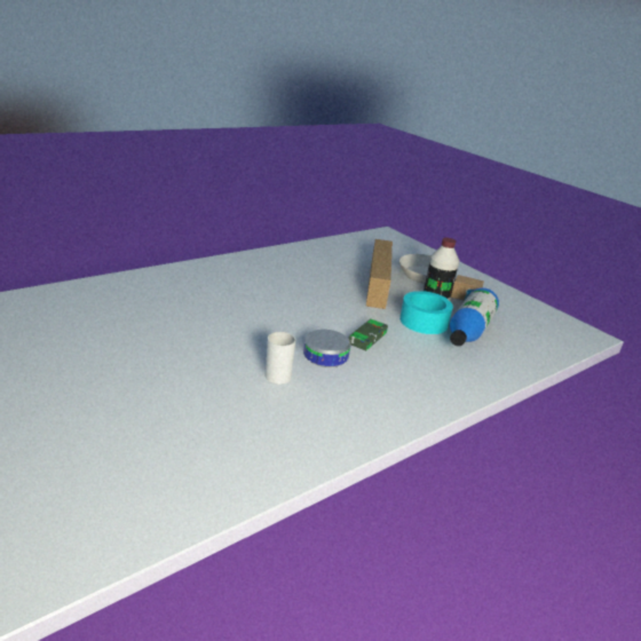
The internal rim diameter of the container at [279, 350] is 4.3 centimetres.
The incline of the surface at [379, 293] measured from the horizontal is 90°.
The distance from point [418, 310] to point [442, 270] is 15.5 centimetres.
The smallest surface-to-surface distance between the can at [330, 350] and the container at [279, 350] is 5.0 centimetres.
